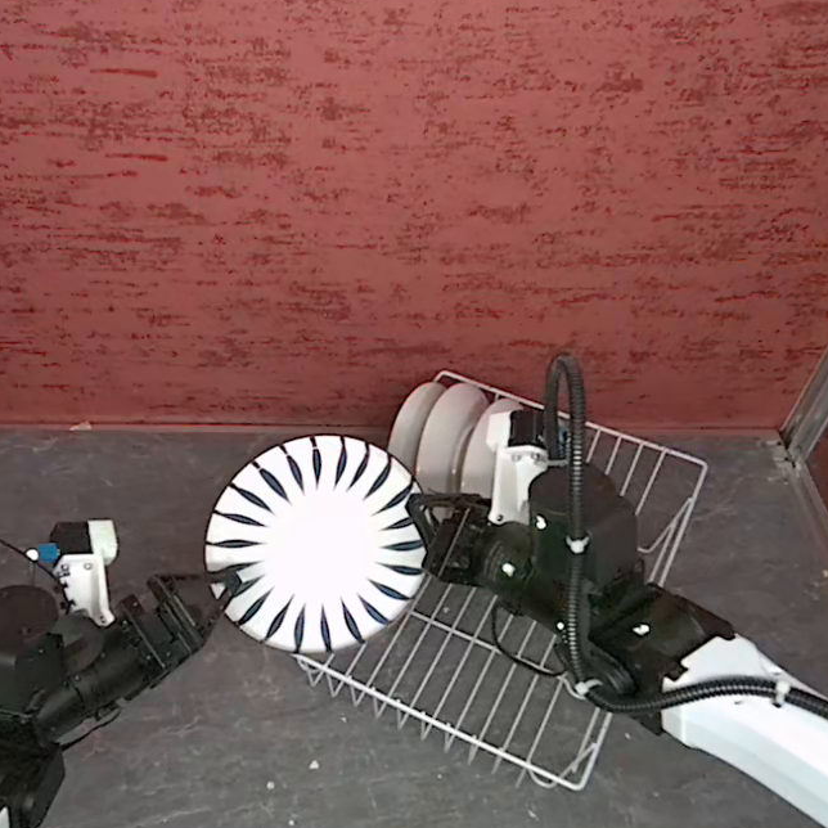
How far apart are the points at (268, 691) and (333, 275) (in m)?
0.481
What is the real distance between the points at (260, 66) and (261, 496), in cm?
42.1
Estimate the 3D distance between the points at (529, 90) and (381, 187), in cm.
17.5
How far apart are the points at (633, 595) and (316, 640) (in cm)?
26.7
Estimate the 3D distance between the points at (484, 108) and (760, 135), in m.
0.298
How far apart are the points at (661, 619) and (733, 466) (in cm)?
69.8
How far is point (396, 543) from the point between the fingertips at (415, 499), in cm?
4.2
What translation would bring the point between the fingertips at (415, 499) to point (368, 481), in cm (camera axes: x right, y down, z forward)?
-4.0, -1.7, 2.4
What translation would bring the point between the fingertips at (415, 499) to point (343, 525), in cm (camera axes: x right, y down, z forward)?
-6.2, 2.2, 2.2
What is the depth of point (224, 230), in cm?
104.2
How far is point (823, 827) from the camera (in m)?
0.518
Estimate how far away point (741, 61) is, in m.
0.904
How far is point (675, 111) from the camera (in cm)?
94.1
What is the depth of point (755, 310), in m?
1.136
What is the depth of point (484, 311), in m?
1.136
